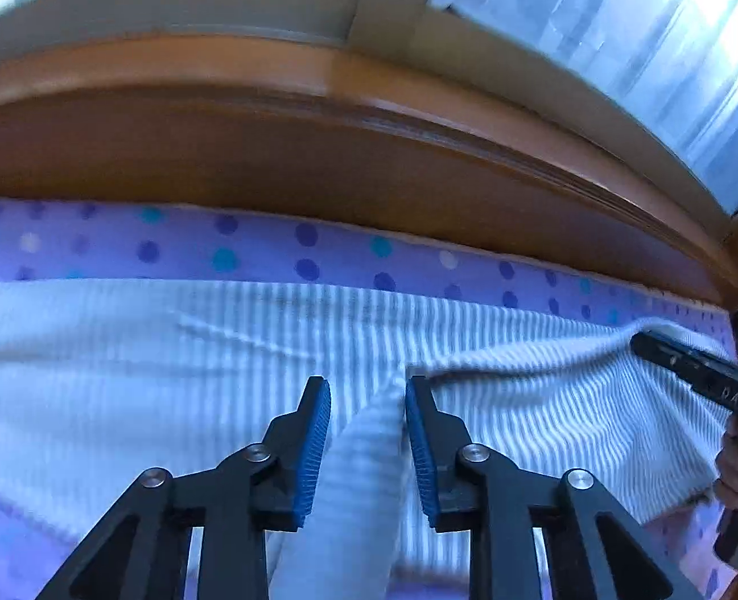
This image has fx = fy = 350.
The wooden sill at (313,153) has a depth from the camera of 18cm.
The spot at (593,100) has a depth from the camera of 24cm.
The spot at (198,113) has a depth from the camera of 15cm.
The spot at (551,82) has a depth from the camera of 23cm.
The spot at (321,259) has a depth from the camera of 21cm.
